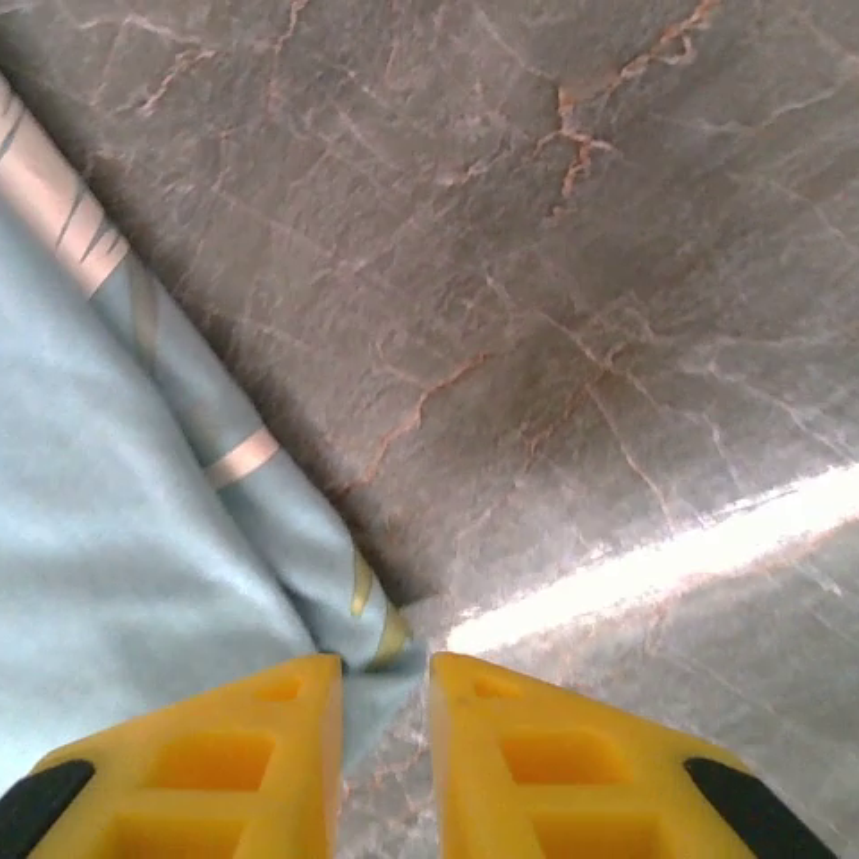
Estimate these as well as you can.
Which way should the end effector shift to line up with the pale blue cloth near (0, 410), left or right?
left
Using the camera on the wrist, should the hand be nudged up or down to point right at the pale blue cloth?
up
